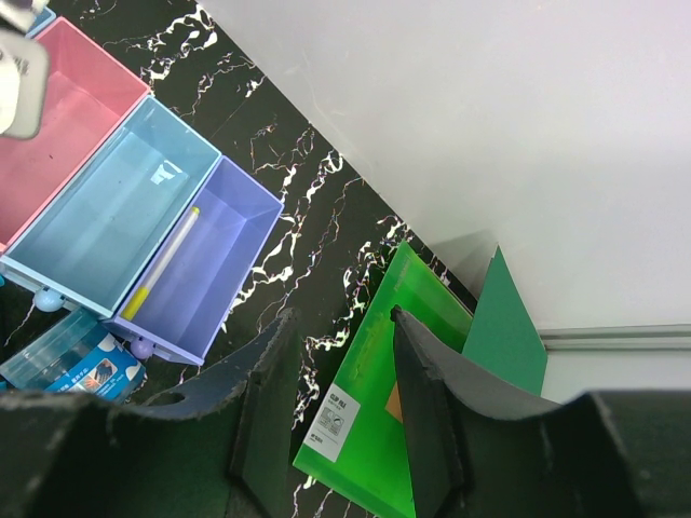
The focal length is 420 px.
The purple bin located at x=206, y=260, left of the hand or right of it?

Relative to the end effector, the purple bin located at x=206, y=260 falls on the left.

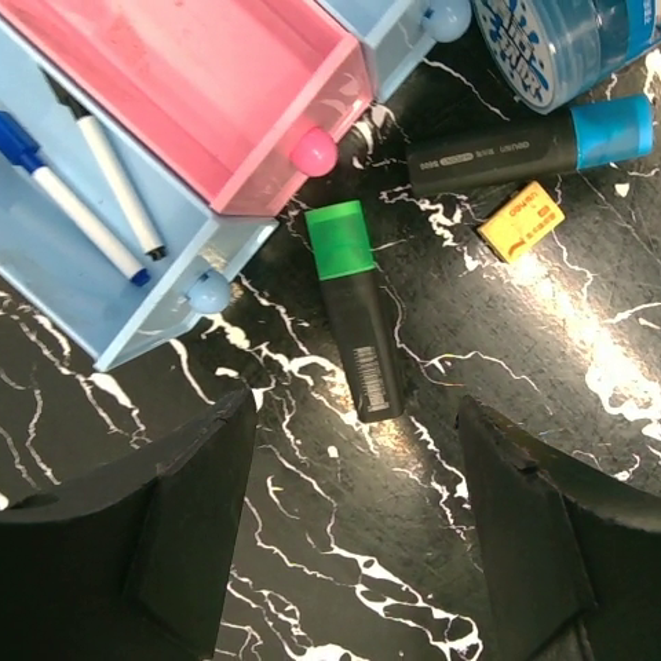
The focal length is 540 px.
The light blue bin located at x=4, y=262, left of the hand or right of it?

Relative to the end effector, the light blue bin located at x=4, y=262 falls on the left.

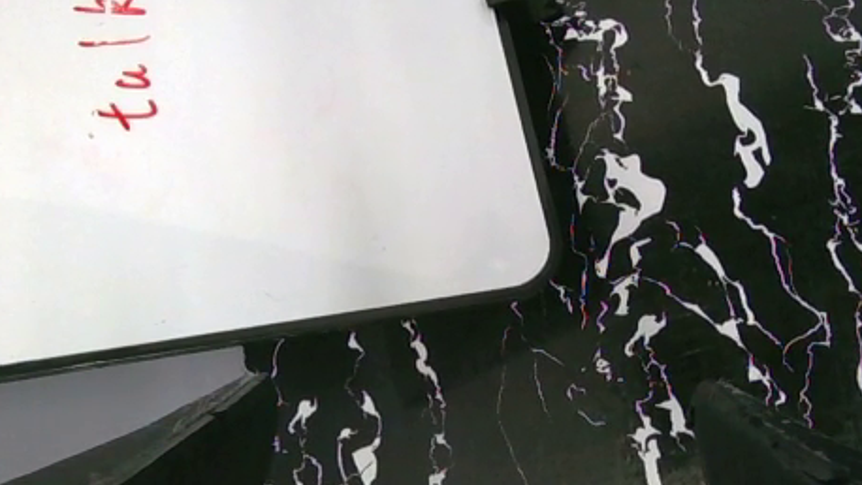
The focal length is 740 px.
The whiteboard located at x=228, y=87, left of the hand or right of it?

Relative to the end effector, the whiteboard located at x=228, y=87 falls on the left.

